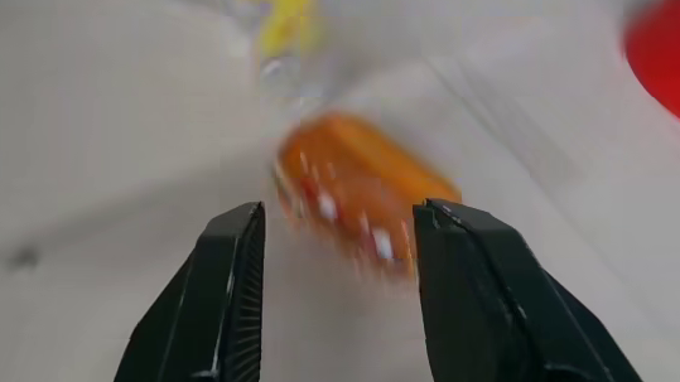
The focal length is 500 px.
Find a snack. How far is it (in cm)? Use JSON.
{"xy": [357, 191], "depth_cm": 16.9}
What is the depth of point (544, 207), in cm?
23.0
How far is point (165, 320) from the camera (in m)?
0.07
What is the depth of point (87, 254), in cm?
16.3
